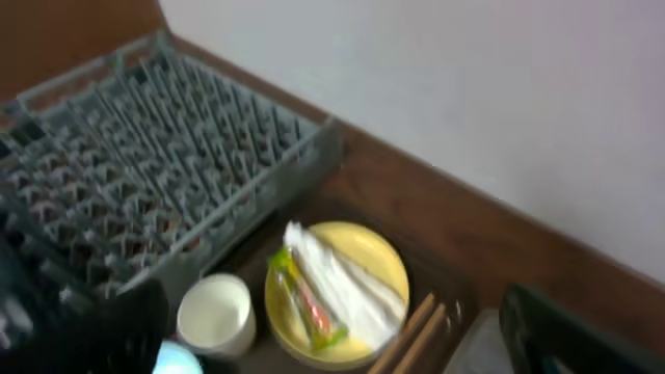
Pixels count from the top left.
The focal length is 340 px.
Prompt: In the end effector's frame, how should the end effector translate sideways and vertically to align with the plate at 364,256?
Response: right by 1.9 in, down by 8.6 in

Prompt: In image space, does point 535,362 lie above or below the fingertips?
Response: below

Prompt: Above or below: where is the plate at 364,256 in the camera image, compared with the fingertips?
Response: above

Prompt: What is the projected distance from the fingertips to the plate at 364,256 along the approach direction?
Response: about 12.7 in

